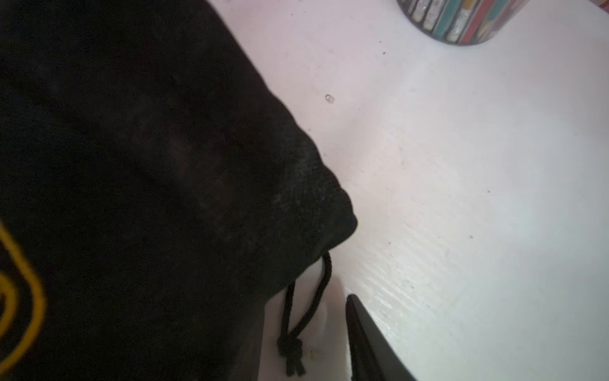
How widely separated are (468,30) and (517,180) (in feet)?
0.304

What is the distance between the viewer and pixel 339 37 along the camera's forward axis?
138 mm

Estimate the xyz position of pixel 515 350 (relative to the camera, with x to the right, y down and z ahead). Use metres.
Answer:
(0.103, 0.075, 0.105)

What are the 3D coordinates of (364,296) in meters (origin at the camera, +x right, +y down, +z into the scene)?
(0.029, 0.050, 0.104)

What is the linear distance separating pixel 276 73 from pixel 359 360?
0.138 m

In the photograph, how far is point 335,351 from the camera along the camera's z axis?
0.097 m

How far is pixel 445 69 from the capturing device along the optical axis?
141mm

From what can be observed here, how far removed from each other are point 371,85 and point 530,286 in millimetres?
135

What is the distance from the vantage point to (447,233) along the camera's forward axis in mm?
115

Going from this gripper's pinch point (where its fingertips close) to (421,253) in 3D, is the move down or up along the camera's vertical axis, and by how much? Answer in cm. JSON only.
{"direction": "up", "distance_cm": 1.8}

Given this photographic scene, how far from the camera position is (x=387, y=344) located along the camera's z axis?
6.7 centimetres

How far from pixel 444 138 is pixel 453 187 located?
0.028 metres

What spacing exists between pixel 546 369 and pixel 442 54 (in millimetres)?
174

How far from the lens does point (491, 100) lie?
0.138m

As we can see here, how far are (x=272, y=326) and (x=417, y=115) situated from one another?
0.134 m

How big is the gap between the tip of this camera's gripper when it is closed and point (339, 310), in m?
0.018

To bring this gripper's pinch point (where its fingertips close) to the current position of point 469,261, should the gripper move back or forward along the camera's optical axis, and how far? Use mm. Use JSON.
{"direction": "forward", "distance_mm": 17}

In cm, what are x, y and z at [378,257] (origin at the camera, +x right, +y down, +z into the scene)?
(3.7, 3.3, 10.9)

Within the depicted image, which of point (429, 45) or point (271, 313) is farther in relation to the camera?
point (429, 45)

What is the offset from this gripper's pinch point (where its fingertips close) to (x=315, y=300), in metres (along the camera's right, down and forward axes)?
(0.005, 0.000, 0.006)

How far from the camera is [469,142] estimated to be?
129 millimetres

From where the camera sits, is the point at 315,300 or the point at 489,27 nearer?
the point at 315,300

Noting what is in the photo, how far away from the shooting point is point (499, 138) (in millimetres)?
132

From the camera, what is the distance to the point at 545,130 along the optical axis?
0.137 m

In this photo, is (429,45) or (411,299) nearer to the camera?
(411,299)
